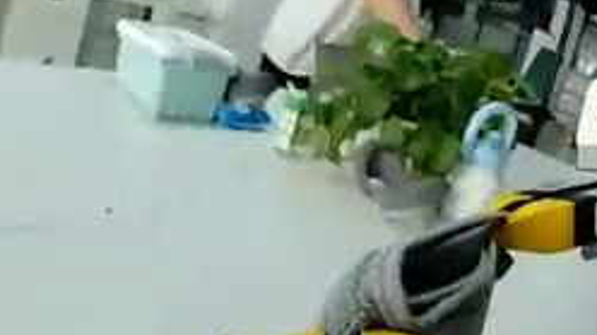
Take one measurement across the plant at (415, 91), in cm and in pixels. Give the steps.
Physical size ~ 19.5 cm
Opposite edges: (401, 152), (428, 40)
Size in pixels = sqrt((428 - 401)**2 + (152 - 40)**2) = 115 px
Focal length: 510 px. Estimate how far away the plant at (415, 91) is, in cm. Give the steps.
Distance from the camera = focal length * physical size / size in pixels = 510 * 19.5 / 115 = 86.5 cm
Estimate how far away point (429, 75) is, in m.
0.82
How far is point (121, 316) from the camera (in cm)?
35.0
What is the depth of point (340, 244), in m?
0.62
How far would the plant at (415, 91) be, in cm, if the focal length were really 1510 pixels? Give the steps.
Distance from the camera = focal length * physical size / size in pixels = 1510 * 19.5 / 115 = 256.0 cm
